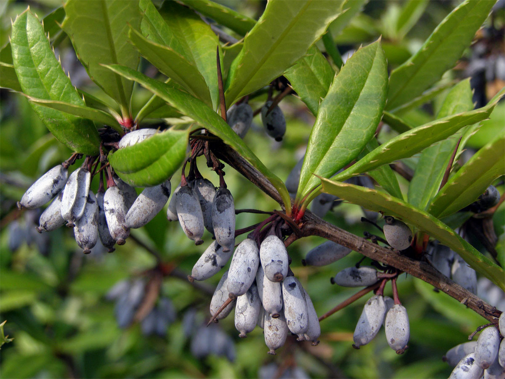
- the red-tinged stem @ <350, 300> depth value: 11 cm
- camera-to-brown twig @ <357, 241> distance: 10 cm
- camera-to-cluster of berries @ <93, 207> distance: 10 cm
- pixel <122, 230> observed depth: 10 cm
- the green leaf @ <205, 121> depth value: 9 cm
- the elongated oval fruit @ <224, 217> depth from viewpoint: 10 cm
